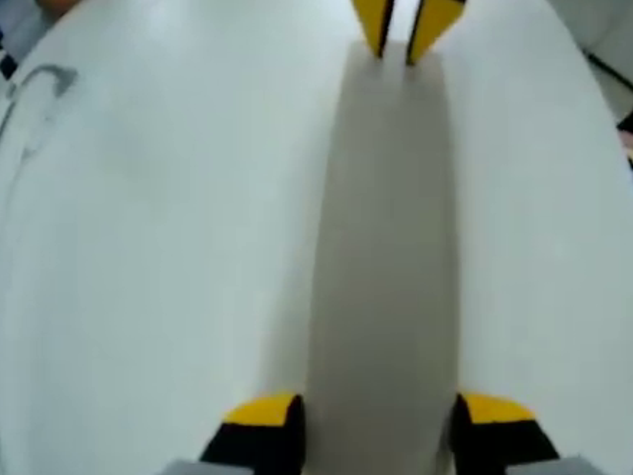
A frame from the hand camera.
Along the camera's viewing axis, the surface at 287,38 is 20.2 cm out.
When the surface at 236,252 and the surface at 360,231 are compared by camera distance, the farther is the surface at 236,252.
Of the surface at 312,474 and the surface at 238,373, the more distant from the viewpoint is the surface at 238,373.
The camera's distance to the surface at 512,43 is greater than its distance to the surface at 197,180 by 4.2 cm.
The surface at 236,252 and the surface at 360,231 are 6.5 cm apart.
